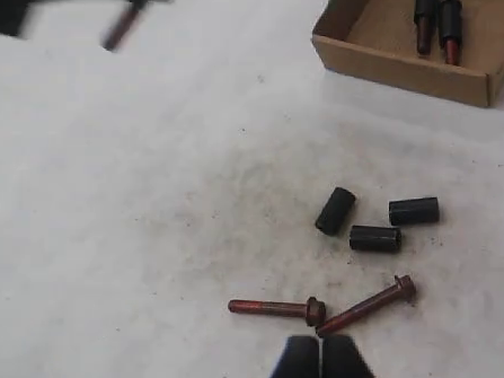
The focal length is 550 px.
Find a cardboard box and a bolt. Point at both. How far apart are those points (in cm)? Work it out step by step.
Cardboard box: at (350, 31), depth ≈ 48.8 cm
Bolt: at (403, 290), depth ≈ 36.0 cm
Difference in the image plane ≈ 21.5 cm
Depth difference = 48.8 - 36.0 = 12.8 cm
Total distance = sqrt(difference in the image plane^2 + depth difference^2) = sqrt(21.5^2 + 12.8^2) = 25.0 cm
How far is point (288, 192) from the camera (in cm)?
43.7
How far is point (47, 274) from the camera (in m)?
0.474
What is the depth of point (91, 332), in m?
0.436
